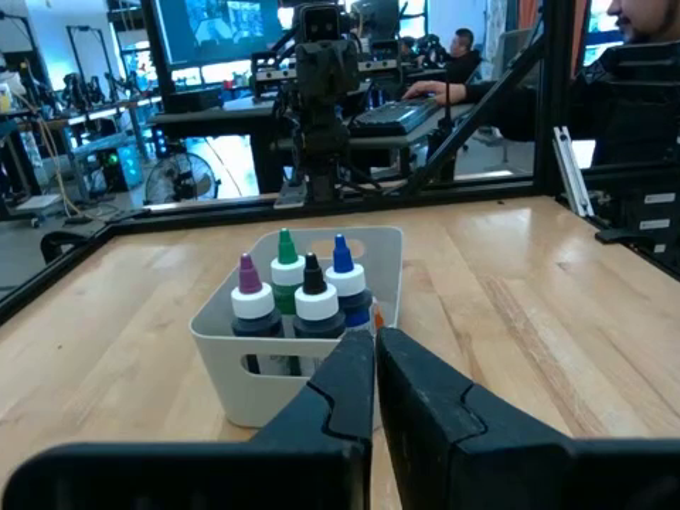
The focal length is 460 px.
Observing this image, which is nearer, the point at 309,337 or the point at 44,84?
the point at 309,337

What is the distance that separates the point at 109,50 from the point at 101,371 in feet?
15.819

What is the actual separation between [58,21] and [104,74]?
0.568 metres

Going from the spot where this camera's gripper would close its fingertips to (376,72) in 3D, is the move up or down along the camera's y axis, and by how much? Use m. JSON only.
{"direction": "up", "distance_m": 0.249}

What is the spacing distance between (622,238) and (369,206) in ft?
1.162

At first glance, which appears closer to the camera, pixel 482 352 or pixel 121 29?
pixel 482 352

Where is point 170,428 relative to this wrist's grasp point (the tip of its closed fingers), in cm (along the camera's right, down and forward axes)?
(-13.1, 10.6, 21.9)

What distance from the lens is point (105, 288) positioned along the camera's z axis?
1.873 feet

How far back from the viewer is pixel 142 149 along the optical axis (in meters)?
4.380

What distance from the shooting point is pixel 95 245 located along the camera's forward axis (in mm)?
707

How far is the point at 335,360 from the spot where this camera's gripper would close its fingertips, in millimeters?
25

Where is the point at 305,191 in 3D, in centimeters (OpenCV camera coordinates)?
(-6.1, -11.0, 80.3)

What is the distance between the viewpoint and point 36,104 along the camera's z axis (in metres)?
3.640

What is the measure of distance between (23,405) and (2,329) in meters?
0.179

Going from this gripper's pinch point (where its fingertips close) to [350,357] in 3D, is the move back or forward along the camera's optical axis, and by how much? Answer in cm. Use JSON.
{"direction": "back", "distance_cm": 2.2}

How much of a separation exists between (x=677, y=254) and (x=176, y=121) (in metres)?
1.145

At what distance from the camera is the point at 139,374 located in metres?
0.392

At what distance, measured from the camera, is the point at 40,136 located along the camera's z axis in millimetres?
3708

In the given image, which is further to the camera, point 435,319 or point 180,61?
point 180,61

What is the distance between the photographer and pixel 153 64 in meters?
1.145

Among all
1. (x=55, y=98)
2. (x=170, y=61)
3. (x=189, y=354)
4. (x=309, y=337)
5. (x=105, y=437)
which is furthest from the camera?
(x=55, y=98)

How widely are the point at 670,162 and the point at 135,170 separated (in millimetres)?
4462

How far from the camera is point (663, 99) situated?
2.380 feet

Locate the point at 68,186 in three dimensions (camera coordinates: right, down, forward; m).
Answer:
(-2.388, -0.605, 3.950)

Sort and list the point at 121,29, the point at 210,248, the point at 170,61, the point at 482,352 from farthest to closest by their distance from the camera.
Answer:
the point at 121,29
the point at 170,61
the point at 210,248
the point at 482,352

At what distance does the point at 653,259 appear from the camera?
0.495m

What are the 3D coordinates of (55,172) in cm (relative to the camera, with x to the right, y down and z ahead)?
(-236.3, -68.9, 372.8)
